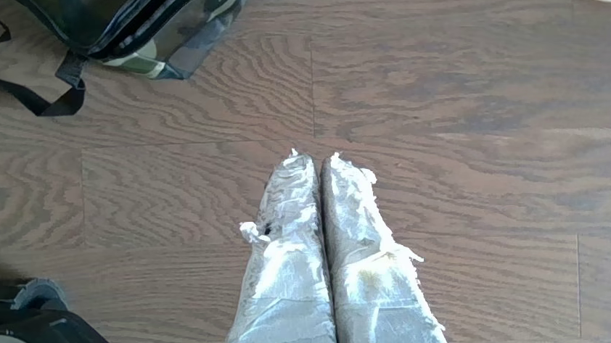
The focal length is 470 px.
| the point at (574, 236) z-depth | 58.3 cm |
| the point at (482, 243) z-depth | 58.3 cm |
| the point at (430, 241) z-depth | 58.4 cm |
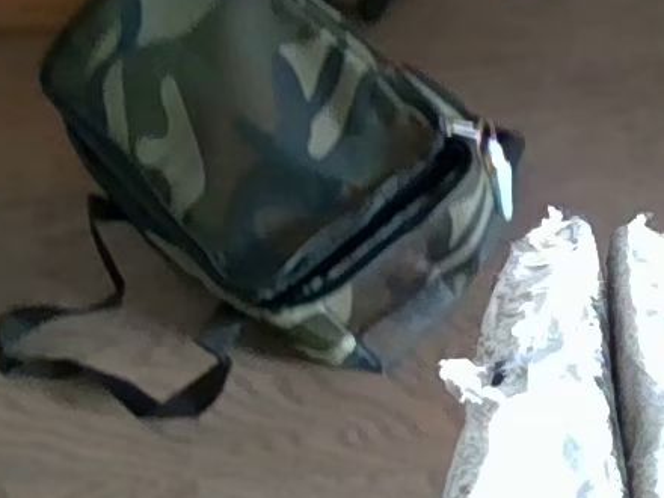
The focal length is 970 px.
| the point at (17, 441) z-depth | 81.9 cm |
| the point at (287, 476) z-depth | 75.1 cm |
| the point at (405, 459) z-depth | 73.5 cm |
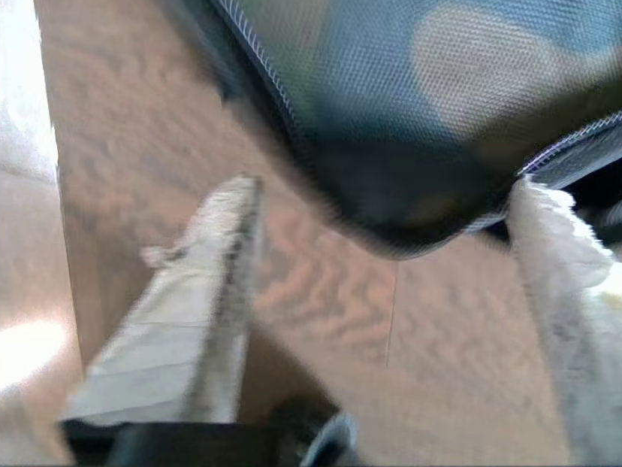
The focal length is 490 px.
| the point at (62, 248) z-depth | 64.2 cm |
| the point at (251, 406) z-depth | 53.8 cm |
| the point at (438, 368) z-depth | 39.9 cm |
